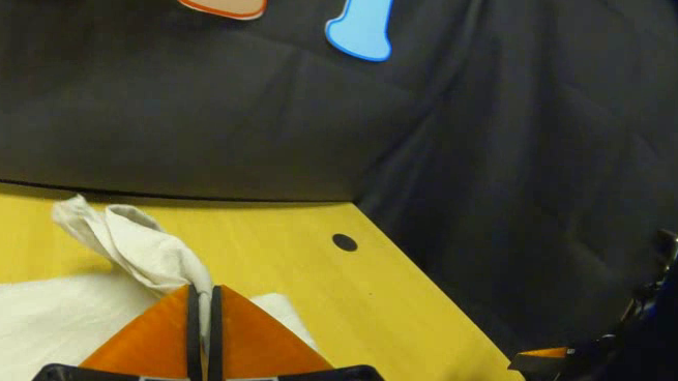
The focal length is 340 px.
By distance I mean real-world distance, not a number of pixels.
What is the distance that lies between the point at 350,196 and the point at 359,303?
0.358 m

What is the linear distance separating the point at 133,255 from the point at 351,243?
0.514 m

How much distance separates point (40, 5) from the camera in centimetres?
18.0

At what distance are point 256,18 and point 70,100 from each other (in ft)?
0.911

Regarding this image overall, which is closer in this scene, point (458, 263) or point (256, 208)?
point (256, 208)

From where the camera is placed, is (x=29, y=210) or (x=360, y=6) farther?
(x=360, y=6)

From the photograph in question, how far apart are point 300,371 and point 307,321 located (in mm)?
353

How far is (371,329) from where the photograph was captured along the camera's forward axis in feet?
1.519

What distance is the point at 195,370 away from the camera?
0.082m

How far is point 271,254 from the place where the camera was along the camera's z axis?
1.660 ft

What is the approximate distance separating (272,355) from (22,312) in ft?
0.934

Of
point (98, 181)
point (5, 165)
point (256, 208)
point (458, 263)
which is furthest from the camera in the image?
point (458, 263)

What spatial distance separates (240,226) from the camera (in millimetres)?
529

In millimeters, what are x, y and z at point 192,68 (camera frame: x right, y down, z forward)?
(-181, -178, 366)

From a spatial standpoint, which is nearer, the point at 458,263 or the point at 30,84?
the point at 30,84

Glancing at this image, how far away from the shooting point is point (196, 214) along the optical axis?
0.495m

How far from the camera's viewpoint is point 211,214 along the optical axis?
51.6cm

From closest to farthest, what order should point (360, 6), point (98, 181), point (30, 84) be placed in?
1. point (30, 84)
2. point (98, 181)
3. point (360, 6)

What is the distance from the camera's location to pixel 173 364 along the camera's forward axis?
0.267ft

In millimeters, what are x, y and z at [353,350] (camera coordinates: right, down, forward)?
(41, 244, 410)

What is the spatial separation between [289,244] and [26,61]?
0.493 metres

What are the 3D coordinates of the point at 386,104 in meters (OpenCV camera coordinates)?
(0.106, -0.193, 0.663)

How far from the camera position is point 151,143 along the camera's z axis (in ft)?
1.301
